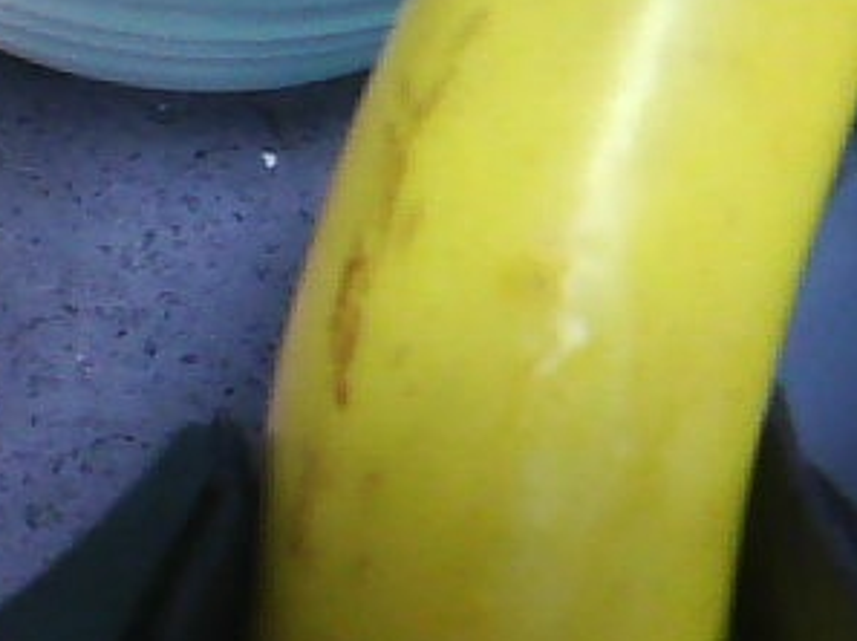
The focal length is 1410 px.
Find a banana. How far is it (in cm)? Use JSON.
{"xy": [590, 166], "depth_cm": 10.2}
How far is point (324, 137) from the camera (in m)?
0.301
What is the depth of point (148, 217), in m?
0.284
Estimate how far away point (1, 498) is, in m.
0.252
